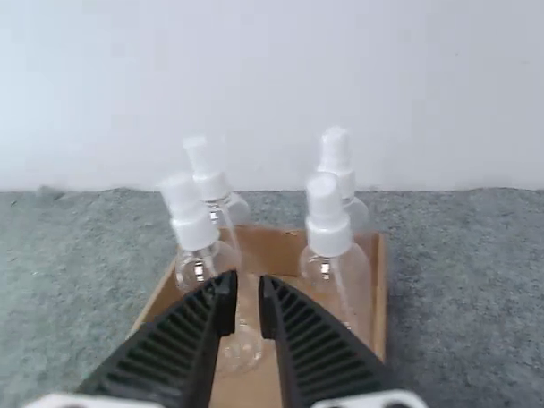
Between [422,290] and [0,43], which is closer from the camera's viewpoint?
[422,290]

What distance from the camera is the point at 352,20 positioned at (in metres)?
0.391

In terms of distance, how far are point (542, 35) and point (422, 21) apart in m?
0.104

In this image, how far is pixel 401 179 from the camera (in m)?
0.488

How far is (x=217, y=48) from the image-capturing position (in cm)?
43.6

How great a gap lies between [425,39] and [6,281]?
48.6cm

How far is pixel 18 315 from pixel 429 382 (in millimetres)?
358

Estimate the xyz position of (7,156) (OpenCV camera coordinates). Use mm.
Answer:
(-379, -69, 575)

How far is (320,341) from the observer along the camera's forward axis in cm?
9.6

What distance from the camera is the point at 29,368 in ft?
1.084

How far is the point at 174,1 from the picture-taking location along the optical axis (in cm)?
41.0

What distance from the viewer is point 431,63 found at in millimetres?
400

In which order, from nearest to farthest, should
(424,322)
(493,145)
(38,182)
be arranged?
1. (424,322)
2. (493,145)
3. (38,182)

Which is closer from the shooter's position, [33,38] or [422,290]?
[422,290]

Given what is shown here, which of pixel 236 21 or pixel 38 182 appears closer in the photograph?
pixel 236 21

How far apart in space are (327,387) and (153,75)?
18.05 inches

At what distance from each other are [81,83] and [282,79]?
9.89 inches

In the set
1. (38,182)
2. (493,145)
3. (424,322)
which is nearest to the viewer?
(424,322)

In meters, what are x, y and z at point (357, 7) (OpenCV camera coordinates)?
(0.081, -0.186, 0.383)

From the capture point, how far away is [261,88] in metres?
0.454

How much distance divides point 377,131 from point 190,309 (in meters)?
0.392

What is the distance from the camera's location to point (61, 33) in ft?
1.490

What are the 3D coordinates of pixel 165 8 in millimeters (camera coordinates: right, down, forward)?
(-111, -203, 417)
